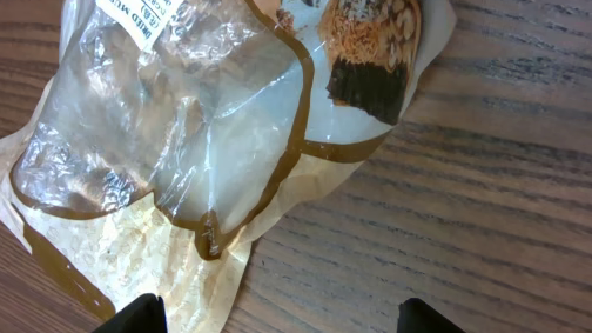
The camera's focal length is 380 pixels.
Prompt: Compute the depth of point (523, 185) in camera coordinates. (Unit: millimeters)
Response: Approx. 125 mm

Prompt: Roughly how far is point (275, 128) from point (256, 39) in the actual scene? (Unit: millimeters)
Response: Approx. 29 mm

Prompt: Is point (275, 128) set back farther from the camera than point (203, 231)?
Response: No

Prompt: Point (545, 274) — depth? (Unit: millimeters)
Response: Approx. 129 mm

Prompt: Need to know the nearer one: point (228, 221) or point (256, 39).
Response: Point (256, 39)

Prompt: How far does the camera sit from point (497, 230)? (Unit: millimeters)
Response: Approx. 131 mm

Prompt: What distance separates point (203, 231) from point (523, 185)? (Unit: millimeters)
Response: Approx. 115 mm

